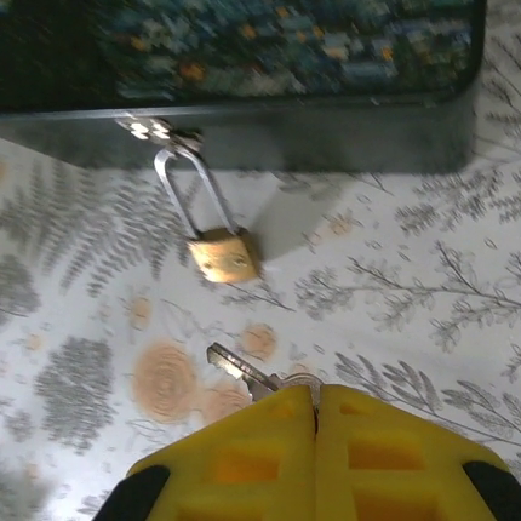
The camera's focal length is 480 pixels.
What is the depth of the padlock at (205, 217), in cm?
22.8
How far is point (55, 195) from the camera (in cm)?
29.6
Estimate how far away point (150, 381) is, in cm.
25.0
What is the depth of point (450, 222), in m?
0.213
